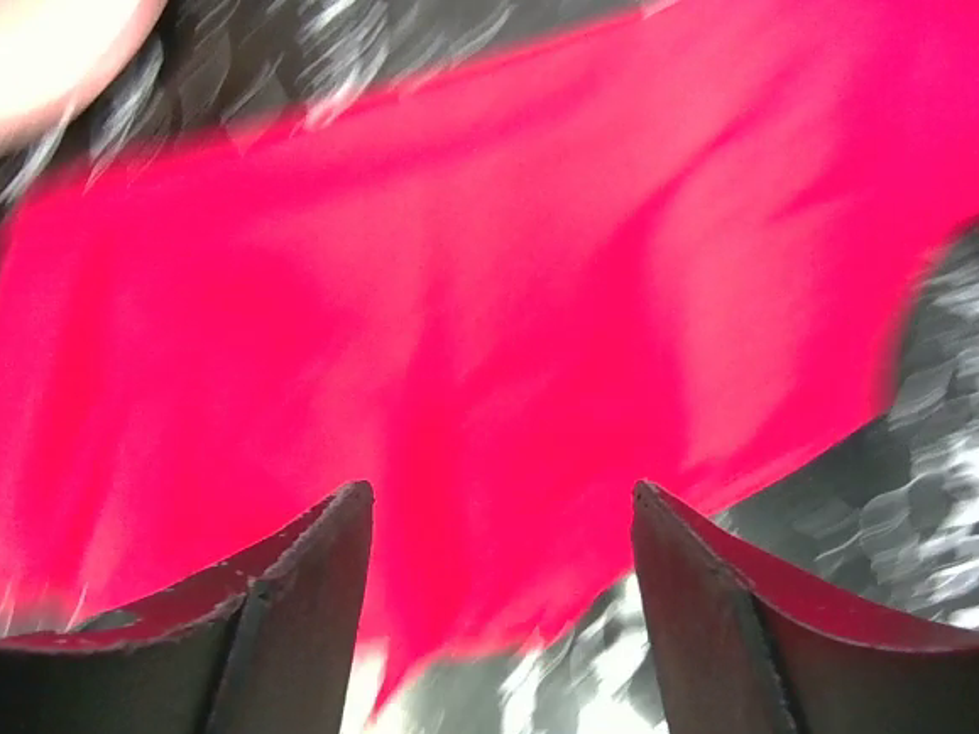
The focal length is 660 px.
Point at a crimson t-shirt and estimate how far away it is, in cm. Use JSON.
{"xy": [465, 254], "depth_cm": 33.6}
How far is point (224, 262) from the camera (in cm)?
35.1
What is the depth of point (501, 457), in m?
0.323
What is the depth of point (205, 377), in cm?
34.7
